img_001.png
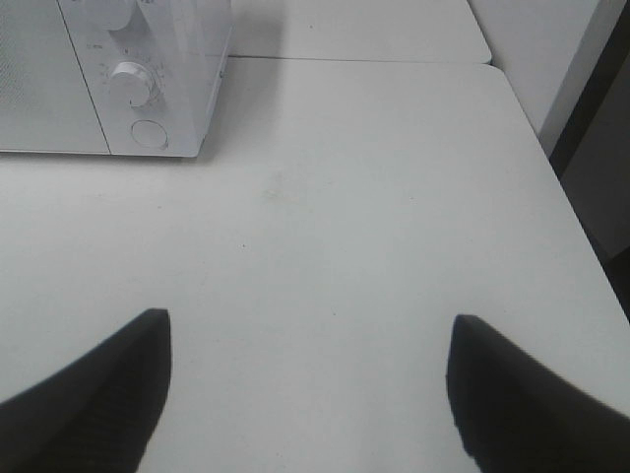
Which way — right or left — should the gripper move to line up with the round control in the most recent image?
left
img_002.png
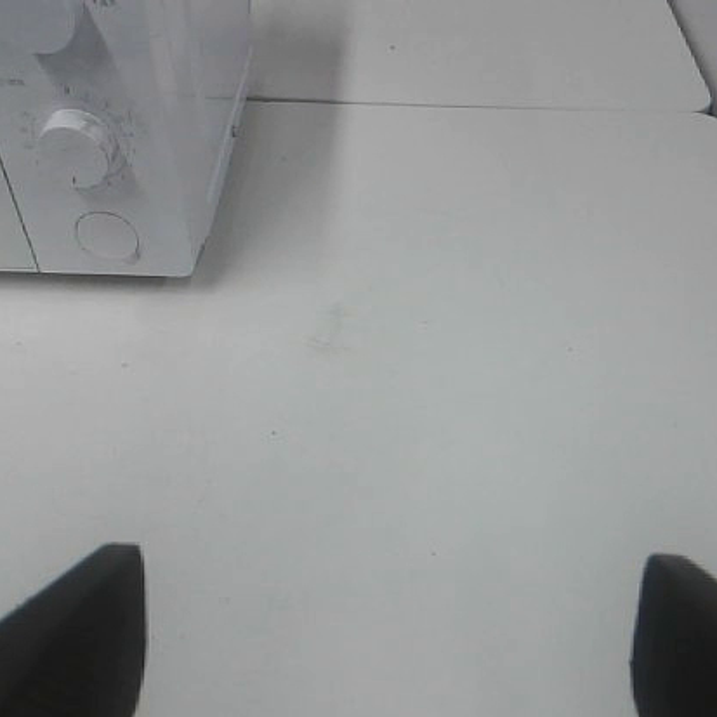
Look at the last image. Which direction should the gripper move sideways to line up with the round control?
left
